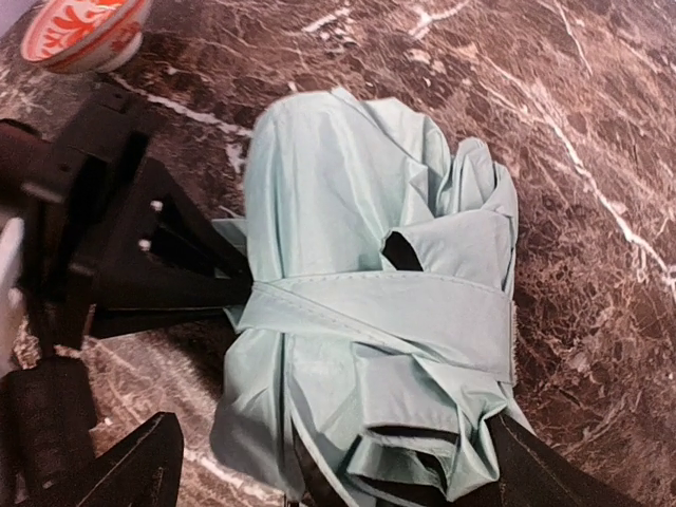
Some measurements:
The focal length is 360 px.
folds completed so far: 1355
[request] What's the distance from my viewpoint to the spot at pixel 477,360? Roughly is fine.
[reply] 10 centimetres
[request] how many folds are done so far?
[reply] 1355 folds have been completed so far.
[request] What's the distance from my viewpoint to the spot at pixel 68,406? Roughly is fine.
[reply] 7 centimetres
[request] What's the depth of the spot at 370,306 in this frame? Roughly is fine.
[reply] 10 centimetres
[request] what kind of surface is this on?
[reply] brown marble-look surface with white veins
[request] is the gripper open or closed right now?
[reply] The black fingers on the left look closed or nearly closed, at the edge of the cloth.
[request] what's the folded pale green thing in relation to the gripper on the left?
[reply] It's right next to the gripper, with the black fingers touching its left side.
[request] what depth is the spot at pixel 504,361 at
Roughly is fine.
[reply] 10 centimetres
